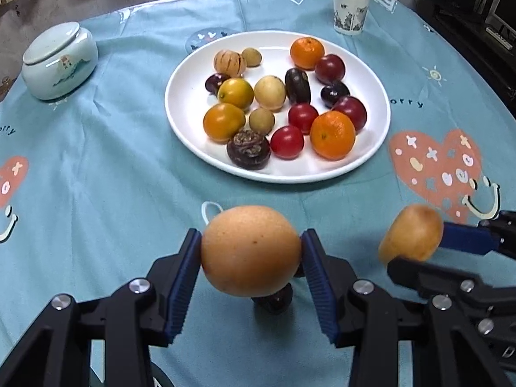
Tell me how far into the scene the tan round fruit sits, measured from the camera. 11cm
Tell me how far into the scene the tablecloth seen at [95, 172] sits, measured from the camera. 26cm
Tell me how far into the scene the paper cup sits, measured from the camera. 37cm
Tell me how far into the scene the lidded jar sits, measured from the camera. 30cm
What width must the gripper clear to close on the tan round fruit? 4cm
